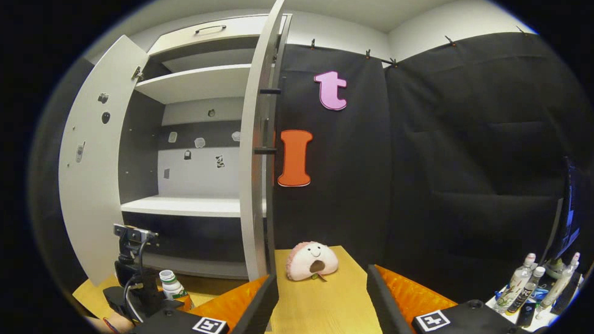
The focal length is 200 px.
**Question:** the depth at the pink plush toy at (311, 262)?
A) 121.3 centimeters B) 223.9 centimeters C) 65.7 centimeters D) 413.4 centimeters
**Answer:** C) 65.7 centimeters

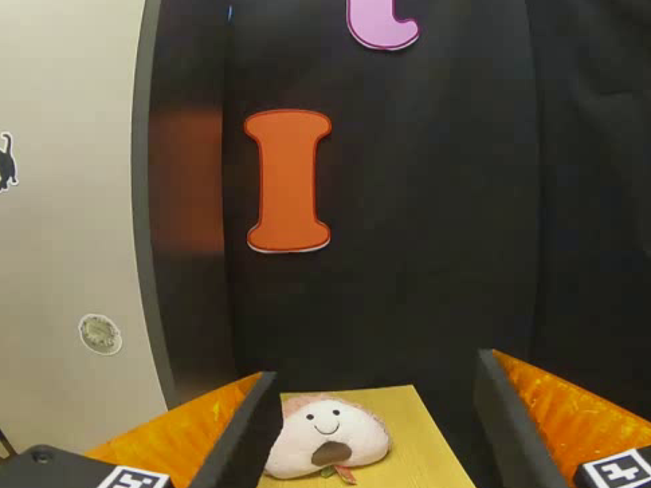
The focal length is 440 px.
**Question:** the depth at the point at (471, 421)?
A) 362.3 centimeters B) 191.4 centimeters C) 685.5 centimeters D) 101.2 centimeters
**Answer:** D) 101.2 centimeters

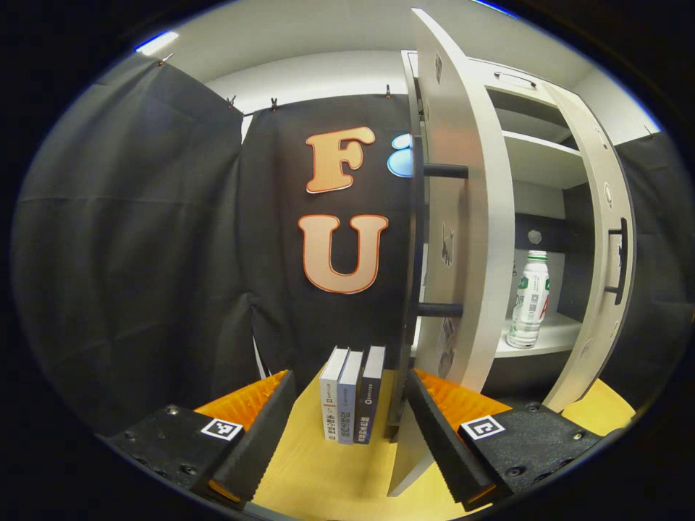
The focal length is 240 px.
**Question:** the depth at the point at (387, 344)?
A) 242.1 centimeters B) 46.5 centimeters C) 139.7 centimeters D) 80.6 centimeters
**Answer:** D) 80.6 centimeters

